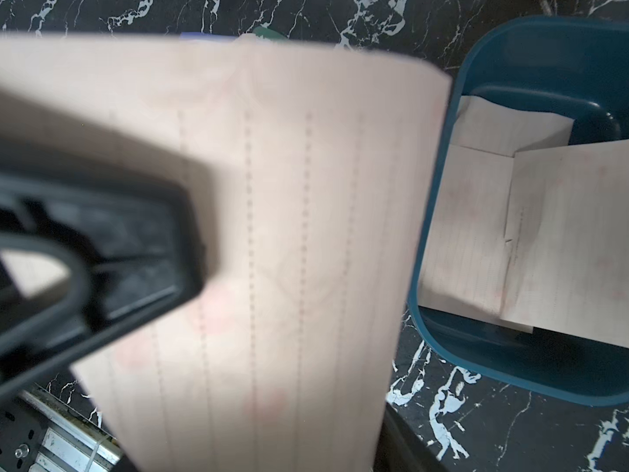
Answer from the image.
Query: Give the depth of the surface at [558, 376] relative to the camera. In cm, please. No need to be exact. Don't use digits.
Result: Twenty-three centimetres.
Query: In this picture, how far from the camera is the surface at [524, 43], in cm? No need to be exact. Don't use digits.
Result: Twenty-six centimetres.
Query: If I drew a straight line from the surface at [462, 400] to the surface at [495, 433], how long would it be, in cm? No need to be exact. Don't use digits.
Result: Four centimetres.
Query: Please compute the straight-line distance between the surface at [524, 43] and the surface at [96, 471]. In cm, please. No need to be exact. Don't use digits.
Result: Fifty-six centimetres.
Query: distance camera the surface at [495, 433]
In cm, please. No need to be exact. Don't use digits.
Result: Twenty-eight centimetres.
Query: please estimate depth for the surface at [462, 400]
In cm, please. No need to be exact. Don't use digits.
Result: Twenty-eight centimetres.
Query: The surface at [96, 471]: less than 13 centimetres from camera?
Result: No.
